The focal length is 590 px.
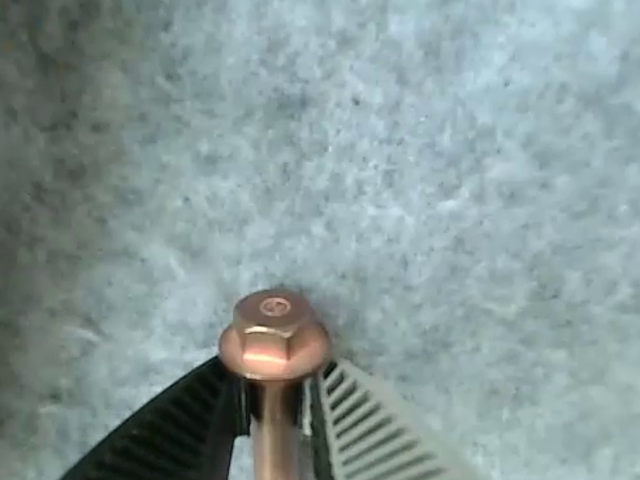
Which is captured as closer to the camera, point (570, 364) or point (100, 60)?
point (100, 60)

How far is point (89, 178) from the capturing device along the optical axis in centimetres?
10.7

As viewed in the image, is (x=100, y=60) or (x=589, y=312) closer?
(x=100, y=60)

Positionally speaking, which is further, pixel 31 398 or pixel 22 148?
pixel 31 398

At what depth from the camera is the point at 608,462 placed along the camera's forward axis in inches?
5.39

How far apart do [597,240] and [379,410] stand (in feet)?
0.176

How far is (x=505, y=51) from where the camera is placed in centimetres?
10.1

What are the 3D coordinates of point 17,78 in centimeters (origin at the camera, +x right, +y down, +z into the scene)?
(-5.1, -2.7, 10.0)

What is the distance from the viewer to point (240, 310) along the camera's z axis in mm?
110

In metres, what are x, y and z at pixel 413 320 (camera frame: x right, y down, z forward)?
(0.019, 0.017, 0.121)

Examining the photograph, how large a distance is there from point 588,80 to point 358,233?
0.155 ft

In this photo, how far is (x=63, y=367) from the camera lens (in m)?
0.122

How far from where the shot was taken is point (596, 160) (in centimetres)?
10.9

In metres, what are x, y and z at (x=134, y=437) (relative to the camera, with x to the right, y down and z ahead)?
(-0.031, 0.033, 0.094)

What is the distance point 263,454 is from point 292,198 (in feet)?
0.174

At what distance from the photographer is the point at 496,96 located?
4.11 inches

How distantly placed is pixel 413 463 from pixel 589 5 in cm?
7.9

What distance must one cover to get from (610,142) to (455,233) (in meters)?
0.031

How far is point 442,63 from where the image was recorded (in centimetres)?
10.2

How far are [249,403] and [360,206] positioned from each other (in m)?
0.045

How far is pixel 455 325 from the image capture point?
0.122m
